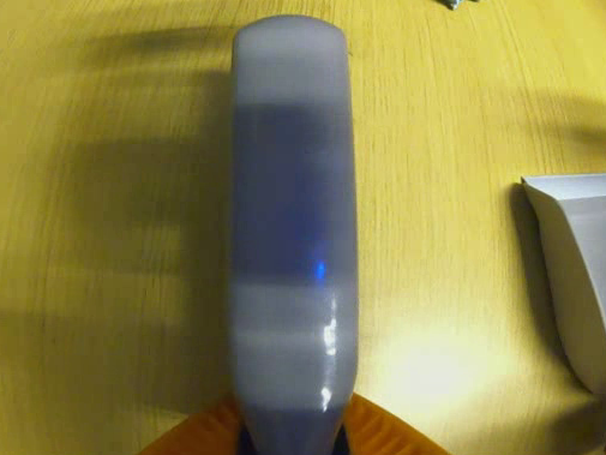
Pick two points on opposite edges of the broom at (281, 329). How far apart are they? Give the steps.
Physical span: about 3.0 cm
Opposite edges: (229, 329), (357, 329)
Span in pixels = 357 - 229 = 128 px
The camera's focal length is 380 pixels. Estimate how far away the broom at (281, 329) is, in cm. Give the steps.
Distance = focal length * physical span / span in pixels = 380 * 3.0 / 128 = 8.9 cm
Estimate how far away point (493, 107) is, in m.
0.176
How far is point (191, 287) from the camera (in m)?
0.148
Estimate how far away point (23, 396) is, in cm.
13.0
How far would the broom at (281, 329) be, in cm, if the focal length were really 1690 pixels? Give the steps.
Distance = focal length * physical span / span in pixels = 1690 * 3.0 / 128 = 39.6 cm
